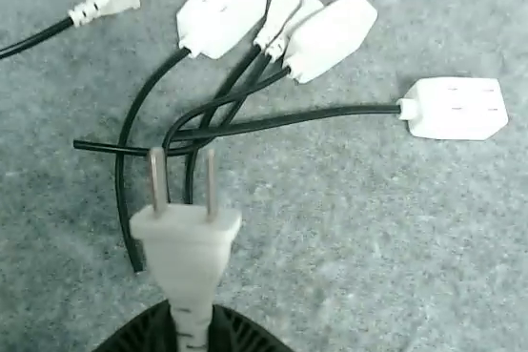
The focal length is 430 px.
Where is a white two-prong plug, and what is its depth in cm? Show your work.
Position in the image: (184, 244)
Edge pixels: (130, 234), (228, 261)
Apparent span = sqrt((228 - 130)^2 + (261 - 234)^2) = 102 px
Physical span: about 2.2 cm
Distance = focal length * physical span / apparent span = 430 * 2.2 / 102 = 9.3 cm
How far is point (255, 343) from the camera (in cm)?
10.6
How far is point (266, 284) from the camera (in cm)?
20.6
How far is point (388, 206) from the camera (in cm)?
22.5
